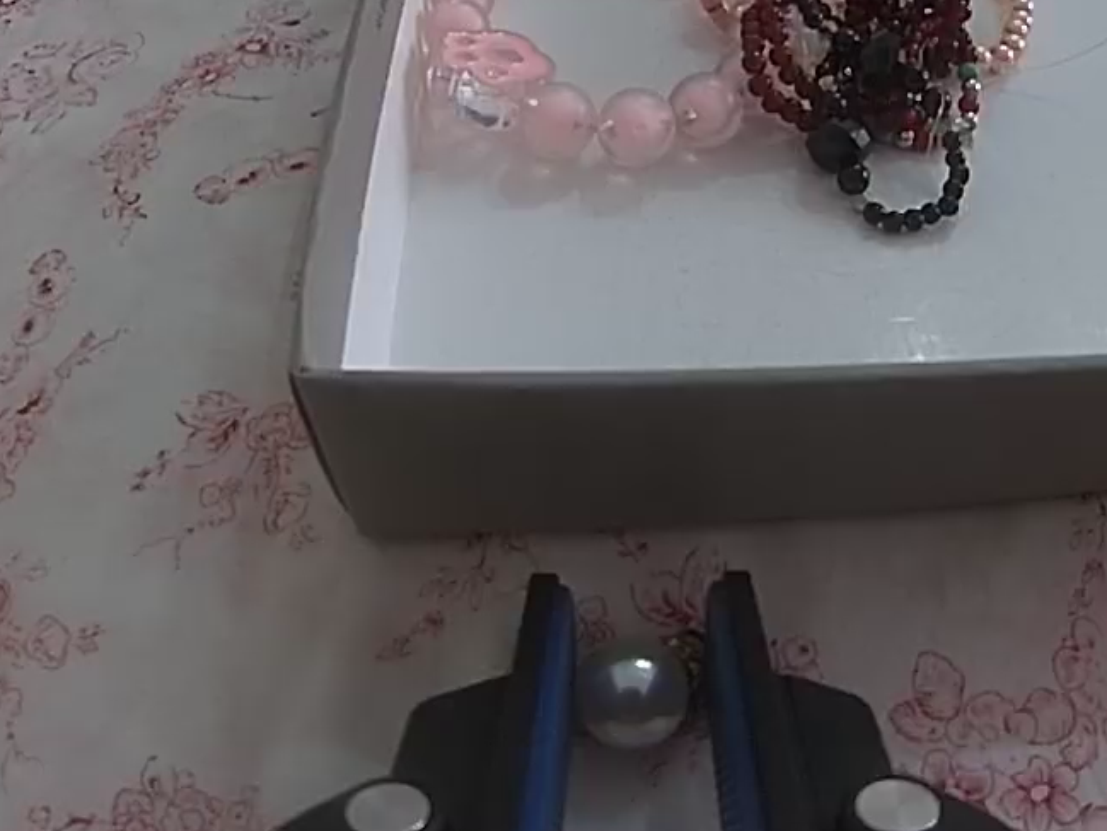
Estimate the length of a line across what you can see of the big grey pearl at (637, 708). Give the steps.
Actual size ≈ 1.3 cm
Edges: (617, 646), (650, 747)
Size in pixels = √((650 − 617)² + (747 − 646)²) = 106 px
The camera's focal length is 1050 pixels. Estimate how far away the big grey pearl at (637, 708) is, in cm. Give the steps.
Depth = focal length × actual size / size in pixels = 1050 × 1.3 / 106 = 12.9 cm
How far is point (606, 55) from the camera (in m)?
0.205
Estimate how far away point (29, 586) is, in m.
0.131
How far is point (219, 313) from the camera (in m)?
0.164
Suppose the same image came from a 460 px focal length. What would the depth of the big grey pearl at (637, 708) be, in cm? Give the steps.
Depth = focal length × actual size / size in pixels = 460 × 1.3 / 106 = 5.6 cm
